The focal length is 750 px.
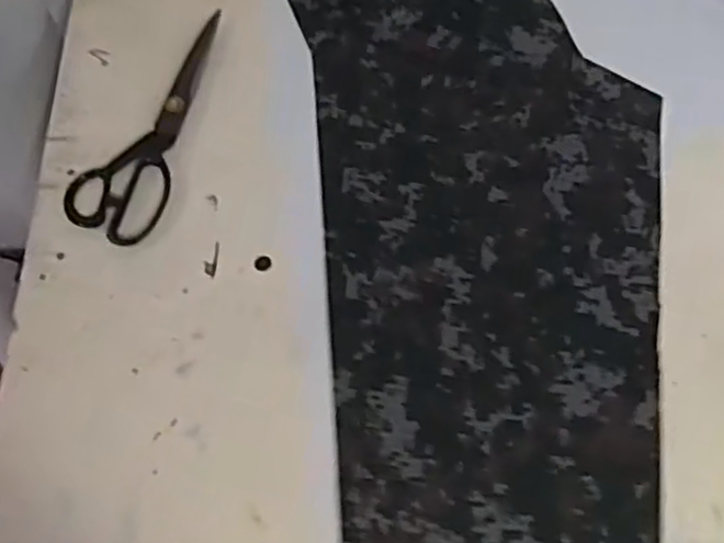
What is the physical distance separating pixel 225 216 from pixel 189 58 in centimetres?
17.2

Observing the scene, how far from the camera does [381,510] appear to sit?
0.528 metres

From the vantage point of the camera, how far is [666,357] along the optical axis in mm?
579

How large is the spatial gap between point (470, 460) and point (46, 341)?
12.78 inches

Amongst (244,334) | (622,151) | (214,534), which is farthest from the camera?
(622,151)

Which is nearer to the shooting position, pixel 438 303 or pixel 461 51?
pixel 438 303

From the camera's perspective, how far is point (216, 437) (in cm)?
55.6

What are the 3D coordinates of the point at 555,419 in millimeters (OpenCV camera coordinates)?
(144, 109, 557)

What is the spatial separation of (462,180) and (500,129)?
0.067 metres

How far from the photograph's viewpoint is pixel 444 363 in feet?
1.881

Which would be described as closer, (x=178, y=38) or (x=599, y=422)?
(x=599, y=422)

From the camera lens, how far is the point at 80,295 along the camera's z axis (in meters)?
0.586

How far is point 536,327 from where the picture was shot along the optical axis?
0.583m

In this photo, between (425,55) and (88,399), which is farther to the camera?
(425,55)

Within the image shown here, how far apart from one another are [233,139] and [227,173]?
3.5 cm

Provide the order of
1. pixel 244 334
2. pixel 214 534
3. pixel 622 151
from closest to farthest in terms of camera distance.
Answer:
1. pixel 214 534
2. pixel 244 334
3. pixel 622 151

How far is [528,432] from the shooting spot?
551mm

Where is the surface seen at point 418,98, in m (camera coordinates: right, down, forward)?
(0.052, -0.159, 0.676)

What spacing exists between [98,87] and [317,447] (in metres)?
0.377

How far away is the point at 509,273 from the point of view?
1.972ft

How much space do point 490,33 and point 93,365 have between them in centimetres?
46.1

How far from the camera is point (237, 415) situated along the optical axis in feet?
1.836

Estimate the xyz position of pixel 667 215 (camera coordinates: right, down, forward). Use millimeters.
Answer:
(262, -48, 631)
